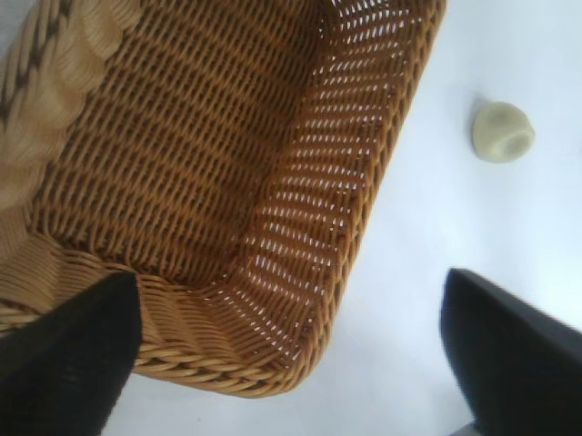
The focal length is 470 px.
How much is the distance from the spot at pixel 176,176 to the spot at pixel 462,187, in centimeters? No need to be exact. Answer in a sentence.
In the real scene, the spot at pixel 176,176 and the spot at pixel 462,187 are separated by 28 cm, point to point.
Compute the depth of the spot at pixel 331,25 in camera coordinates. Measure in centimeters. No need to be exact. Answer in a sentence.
The spot at pixel 331,25 sits 32 cm from the camera.
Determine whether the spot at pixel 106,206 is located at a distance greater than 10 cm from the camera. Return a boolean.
True
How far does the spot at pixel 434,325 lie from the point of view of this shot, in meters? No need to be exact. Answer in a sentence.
The range from the camera to the spot at pixel 434,325 is 0.44 m.
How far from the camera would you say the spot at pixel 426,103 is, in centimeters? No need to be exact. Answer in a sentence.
Along the camera's viewing axis, the spot at pixel 426,103 is 41 cm out.
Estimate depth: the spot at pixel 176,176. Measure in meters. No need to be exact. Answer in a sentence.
The camera sees the spot at pixel 176,176 at a depth of 0.28 m.
